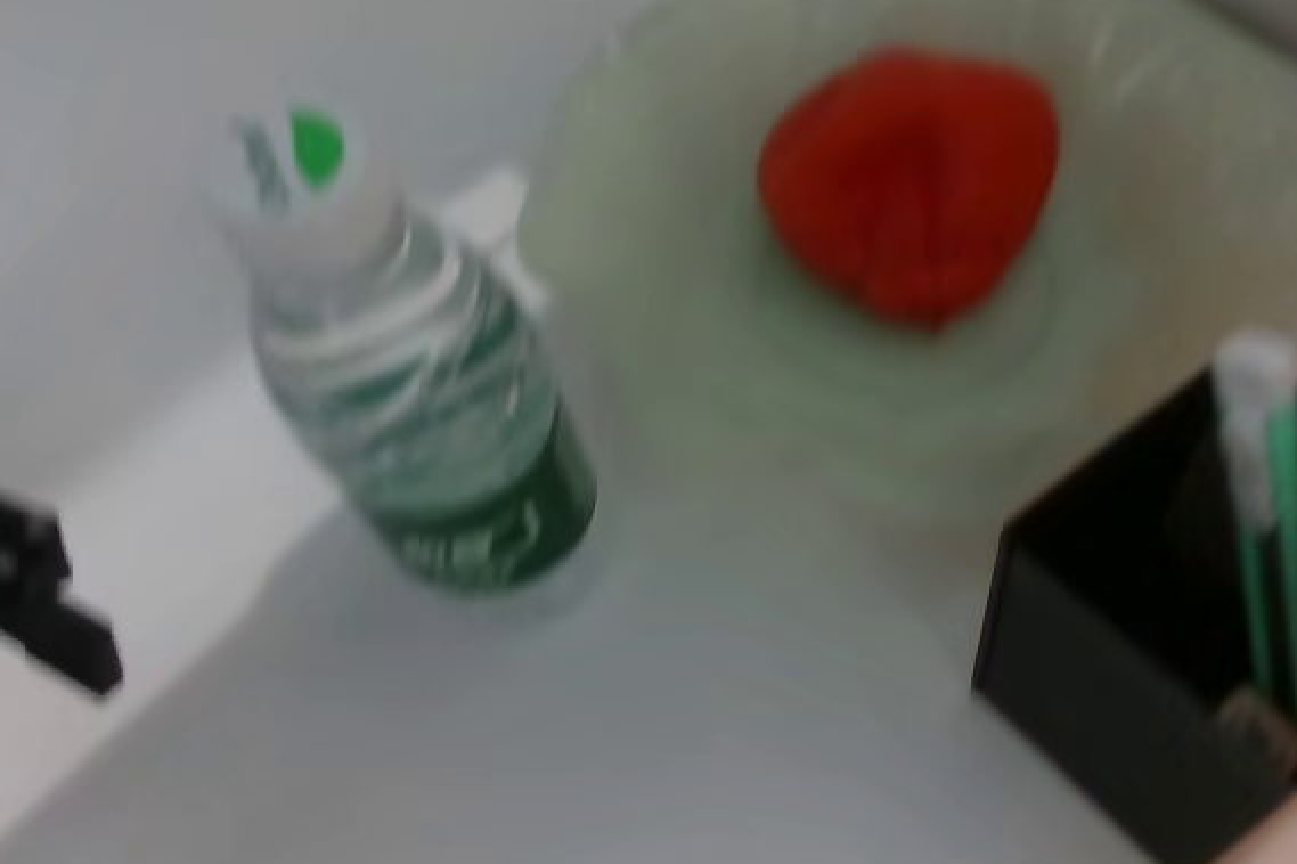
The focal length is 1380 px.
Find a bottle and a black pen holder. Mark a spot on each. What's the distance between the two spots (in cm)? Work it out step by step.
Bottle: pixel (404, 365), depth ≈ 27.9 cm
Black pen holder: pixel (1113, 646), depth ≈ 26.4 cm
Offset in the image plane ≈ 14.9 cm
Depth offset = 27.9 - 26.4 = 1.5 cm
Total distance = sqrt(offset in the image plane^2 + depth offset^2) = sqrt(14.9^2 + 1.5^2) = 15.0 cm
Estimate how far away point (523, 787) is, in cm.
36.1
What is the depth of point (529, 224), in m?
0.392
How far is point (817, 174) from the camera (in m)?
0.392
